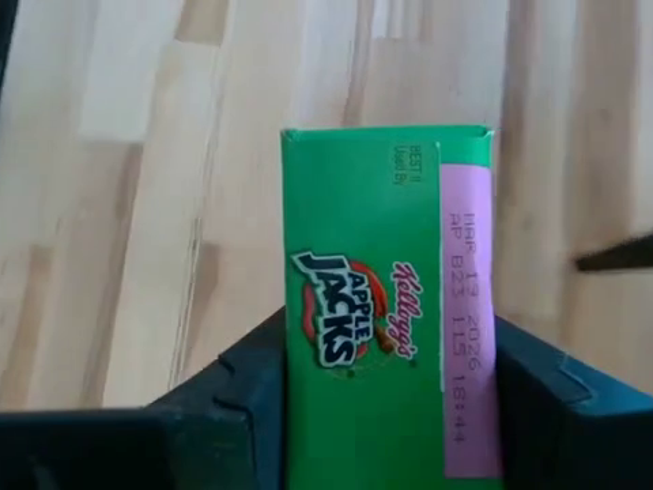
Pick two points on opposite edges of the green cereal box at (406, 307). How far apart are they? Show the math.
Actual size ~ 3.5 cm
Edges: (287, 310), (491, 306)
Apparent size = sqrt((491 - 287)**2 + (310 - 306)**2) = 204 px
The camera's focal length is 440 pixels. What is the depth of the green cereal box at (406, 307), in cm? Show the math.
Distance from the camera = focal length * actual size / apparent size = 440 * 3.5 / 204 = 7.5 cm
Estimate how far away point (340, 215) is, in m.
0.08
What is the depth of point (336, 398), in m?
0.07
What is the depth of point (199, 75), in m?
0.28
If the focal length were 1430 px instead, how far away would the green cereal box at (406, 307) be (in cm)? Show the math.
Distance from the camera = focal length * actual size / apparent size = 1430 * 3.5 / 204 = 24.5 cm
